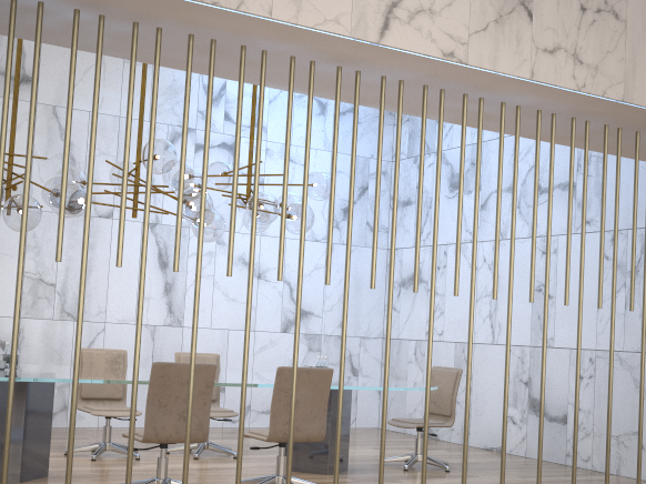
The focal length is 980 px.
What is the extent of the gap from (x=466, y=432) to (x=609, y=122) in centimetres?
196

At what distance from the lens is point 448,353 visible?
12.4 metres

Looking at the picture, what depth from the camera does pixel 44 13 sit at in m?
4.09

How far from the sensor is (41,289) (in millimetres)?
11389

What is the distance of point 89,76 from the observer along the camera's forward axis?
11.8 m

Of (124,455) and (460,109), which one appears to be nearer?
(460,109)

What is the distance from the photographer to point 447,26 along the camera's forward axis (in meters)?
4.43

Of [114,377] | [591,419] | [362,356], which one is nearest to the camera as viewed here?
[114,377]

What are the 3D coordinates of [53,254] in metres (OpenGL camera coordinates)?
(-3.14, -0.15, -11.48)

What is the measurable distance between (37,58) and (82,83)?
8.29m

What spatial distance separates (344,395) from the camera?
899 centimetres

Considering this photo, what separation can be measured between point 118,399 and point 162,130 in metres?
3.99

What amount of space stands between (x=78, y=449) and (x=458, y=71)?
19.8 ft

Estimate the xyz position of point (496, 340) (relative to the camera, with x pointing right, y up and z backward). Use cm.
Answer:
(206, -117, -1168)

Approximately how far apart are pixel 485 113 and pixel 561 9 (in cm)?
79

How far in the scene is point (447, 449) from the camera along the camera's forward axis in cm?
1147

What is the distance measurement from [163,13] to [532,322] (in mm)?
8005

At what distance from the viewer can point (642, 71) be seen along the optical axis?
16.6 ft

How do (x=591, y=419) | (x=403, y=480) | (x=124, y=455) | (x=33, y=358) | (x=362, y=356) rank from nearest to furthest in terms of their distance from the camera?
(x=403, y=480) < (x=124, y=455) < (x=591, y=419) < (x=33, y=358) < (x=362, y=356)

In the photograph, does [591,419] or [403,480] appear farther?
[591,419]

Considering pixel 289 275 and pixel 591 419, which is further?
pixel 289 275

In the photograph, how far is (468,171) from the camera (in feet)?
40.8

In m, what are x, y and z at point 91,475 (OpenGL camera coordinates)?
(-1.89, -1.90, -7.97)
